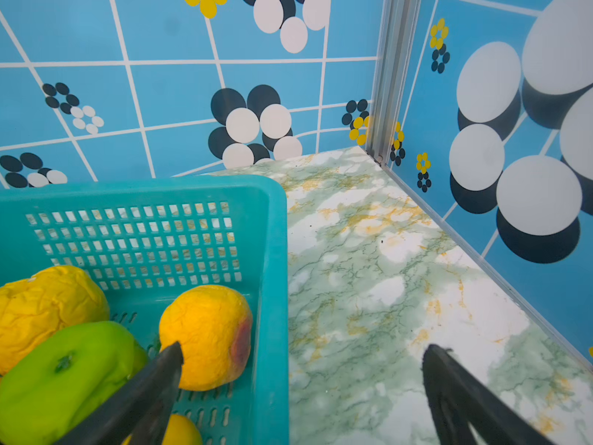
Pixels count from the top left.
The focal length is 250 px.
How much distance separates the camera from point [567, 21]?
19.8 cm

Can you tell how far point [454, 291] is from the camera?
23.6 cm

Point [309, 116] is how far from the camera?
43.0 cm

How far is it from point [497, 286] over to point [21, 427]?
33.8 cm

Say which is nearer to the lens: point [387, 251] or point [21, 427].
point [21, 427]

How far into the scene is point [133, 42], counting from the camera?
31.8 cm

